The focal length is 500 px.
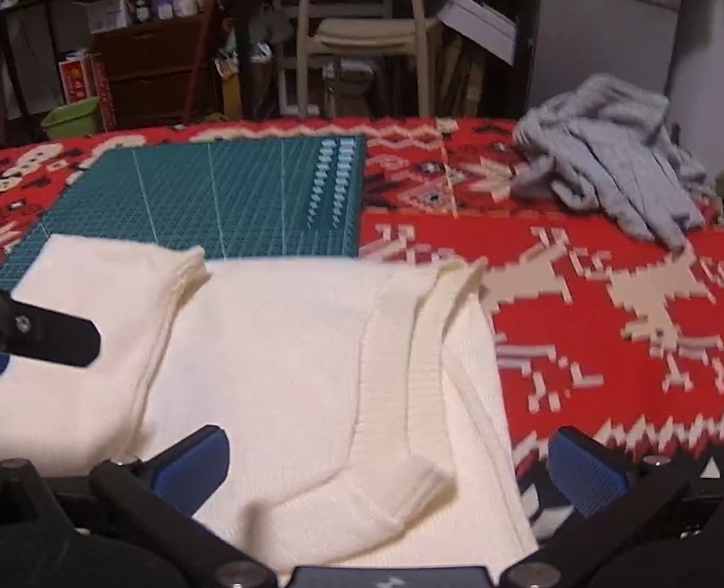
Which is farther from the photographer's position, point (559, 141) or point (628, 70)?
point (628, 70)

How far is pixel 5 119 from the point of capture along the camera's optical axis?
6.783ft

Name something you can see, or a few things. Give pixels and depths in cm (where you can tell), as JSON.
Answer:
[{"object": "red patterned cloth", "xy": [643, 299], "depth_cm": 28.5}, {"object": "crumpled grey garment", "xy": [610, 164], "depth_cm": 37.2}, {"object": "beige chair", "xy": [368, 17]}]

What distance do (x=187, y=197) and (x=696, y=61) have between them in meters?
1.668

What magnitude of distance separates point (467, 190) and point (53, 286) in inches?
12.59

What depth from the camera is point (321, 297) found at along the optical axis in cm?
27.3

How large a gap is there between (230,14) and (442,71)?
0.792m

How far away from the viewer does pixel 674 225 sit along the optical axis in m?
0.325

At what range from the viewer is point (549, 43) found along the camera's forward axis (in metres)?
1.372

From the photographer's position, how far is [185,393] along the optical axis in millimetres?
223

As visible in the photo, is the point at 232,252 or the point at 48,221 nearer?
the point at 232,252

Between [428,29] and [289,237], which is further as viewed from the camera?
[428,29]

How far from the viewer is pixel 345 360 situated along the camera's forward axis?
0.780 ft

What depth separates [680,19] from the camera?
4.207 ft

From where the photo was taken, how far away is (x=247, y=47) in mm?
1518

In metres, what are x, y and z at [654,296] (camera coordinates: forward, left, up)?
(0.286, -0.190, 0.000)

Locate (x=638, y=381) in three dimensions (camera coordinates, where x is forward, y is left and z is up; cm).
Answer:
(23.4, -14.7, -4.6)

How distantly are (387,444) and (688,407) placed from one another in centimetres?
16.1
